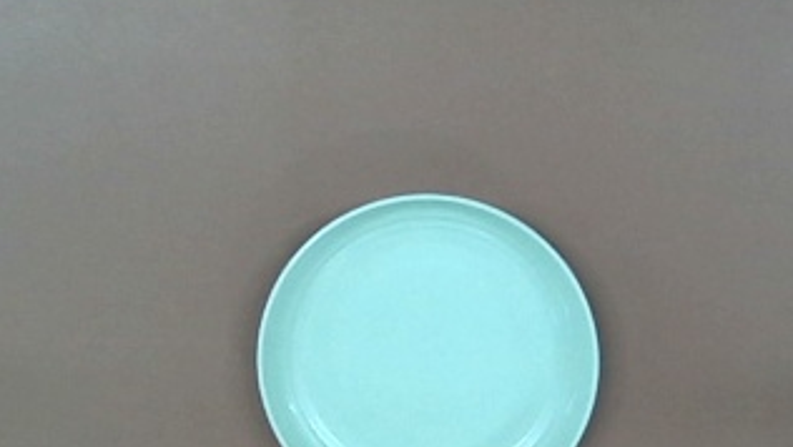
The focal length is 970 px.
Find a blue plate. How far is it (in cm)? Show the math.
Location: (430, 352)
Opposite edges: (259, 360), (598, 360)
Size in the image = 598 - 259 = 339 px
Physical size ≈ 19.7 cm
Depth = focal length · physical size / size in the image = 970 · 19.7 / 339 = 56.4 cm
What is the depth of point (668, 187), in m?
0.563
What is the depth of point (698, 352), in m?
0.582
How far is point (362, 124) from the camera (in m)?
0.561
